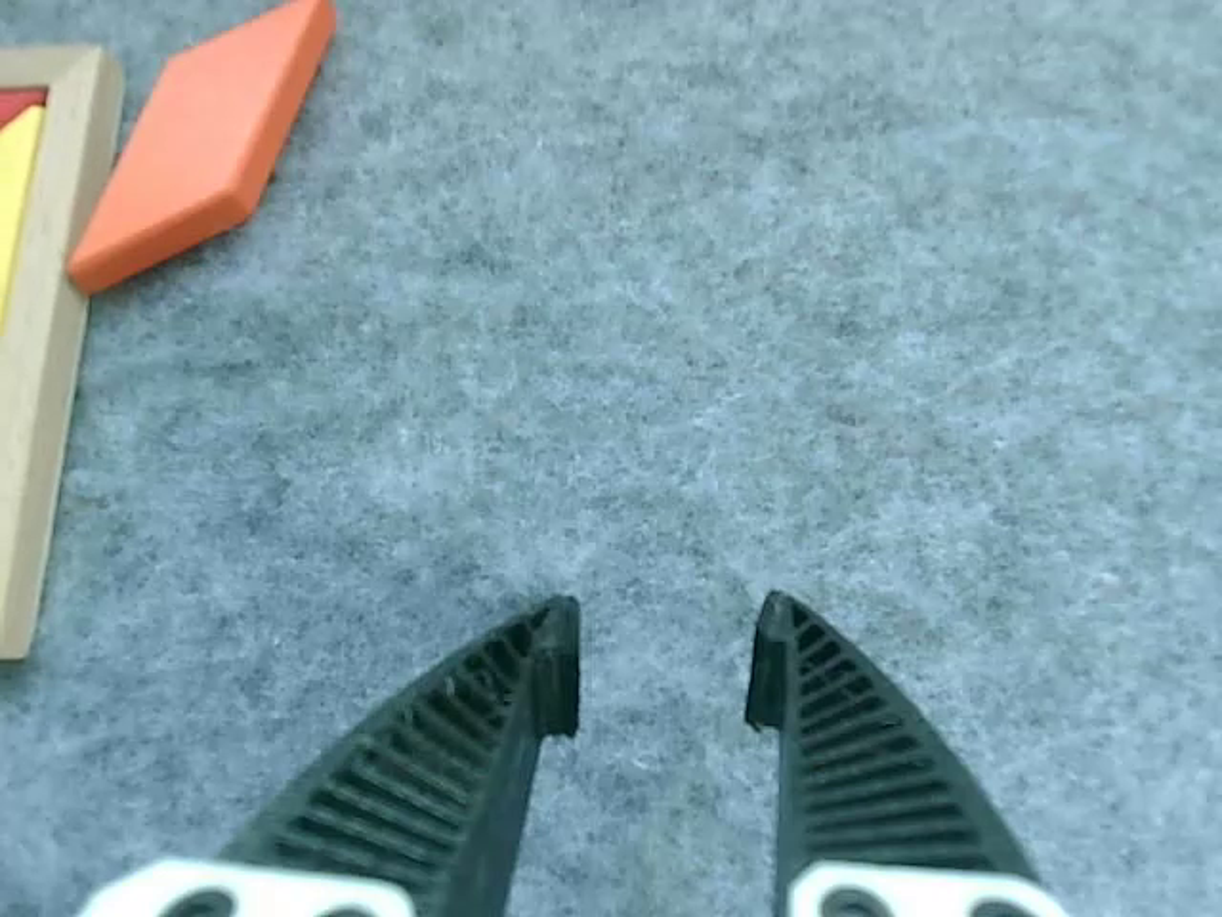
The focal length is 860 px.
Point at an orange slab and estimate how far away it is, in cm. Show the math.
Position in the image: (210, 134)
Edges: (142, 114), (268, 175)
Span in the image = √((268 − 142)² + (175 − 114)²) = 140 px
Actual span ≈ 2.7 cm
Depth = focal length × actual span / span in the image = 860 × 2.7 / 140 = 16.6 cm
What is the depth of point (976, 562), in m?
0.146
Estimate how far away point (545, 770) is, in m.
0.140
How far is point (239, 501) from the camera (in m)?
0.155
